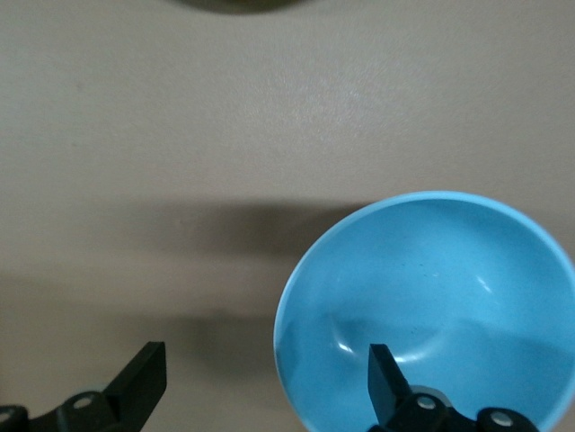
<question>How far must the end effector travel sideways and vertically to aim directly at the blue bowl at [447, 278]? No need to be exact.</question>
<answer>right by 4 in, up by 1 in</answer>
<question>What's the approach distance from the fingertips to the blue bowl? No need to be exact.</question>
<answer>1 in</answer>
